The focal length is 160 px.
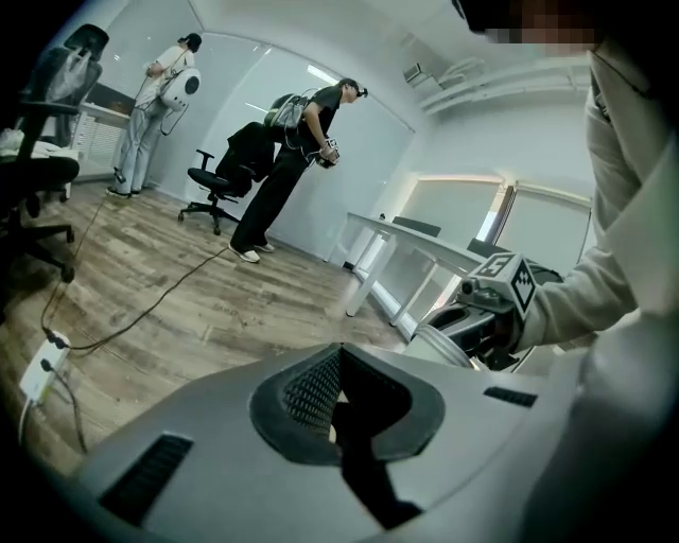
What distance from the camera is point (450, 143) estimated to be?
149.1 centimetres

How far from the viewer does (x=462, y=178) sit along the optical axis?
136.9 centimetres

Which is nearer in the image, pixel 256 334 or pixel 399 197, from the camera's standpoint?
pixel 256 334

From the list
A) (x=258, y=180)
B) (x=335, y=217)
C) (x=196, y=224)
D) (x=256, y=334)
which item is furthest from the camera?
(x=335, y=217)

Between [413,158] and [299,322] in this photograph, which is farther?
[413,158]

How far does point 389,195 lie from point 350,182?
0.604 m

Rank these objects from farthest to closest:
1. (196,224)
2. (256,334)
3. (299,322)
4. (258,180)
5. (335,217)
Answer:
(335,217) → (258,180) → (196,224) → (299,322) → (256,334)

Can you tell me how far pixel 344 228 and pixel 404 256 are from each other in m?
0.879

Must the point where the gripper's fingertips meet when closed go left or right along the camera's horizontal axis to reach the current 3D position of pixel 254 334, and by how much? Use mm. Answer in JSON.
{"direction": "left", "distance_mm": 382}

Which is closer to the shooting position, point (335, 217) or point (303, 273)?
point (303, 273)

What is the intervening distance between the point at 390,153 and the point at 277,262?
202.8cm

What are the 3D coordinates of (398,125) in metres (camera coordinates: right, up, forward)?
(0.776, 1.997, 1.678)

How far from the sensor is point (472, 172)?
1185 mm

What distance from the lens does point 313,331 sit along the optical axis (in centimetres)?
82.7

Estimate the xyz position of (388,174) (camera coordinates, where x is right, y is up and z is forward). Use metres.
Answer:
(0.646, 1.327, 1.960)

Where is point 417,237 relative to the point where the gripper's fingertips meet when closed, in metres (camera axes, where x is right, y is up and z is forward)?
(0.376, 0.224, 0.649)

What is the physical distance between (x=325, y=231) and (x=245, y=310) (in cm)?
157.1

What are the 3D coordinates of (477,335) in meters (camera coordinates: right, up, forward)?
(0.157, -0.076, 0.144)

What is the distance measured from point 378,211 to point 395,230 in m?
1.332

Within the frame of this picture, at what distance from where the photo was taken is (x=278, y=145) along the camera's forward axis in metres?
1.470

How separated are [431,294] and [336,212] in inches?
58.17

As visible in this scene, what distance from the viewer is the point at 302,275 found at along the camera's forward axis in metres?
1.388

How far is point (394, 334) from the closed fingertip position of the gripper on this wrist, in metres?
1.308

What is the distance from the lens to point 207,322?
50.8 cm

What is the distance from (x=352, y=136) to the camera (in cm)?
164.0

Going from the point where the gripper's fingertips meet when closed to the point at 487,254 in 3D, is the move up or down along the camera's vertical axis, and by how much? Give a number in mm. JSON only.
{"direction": "up", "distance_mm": 167}

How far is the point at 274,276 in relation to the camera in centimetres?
111.7
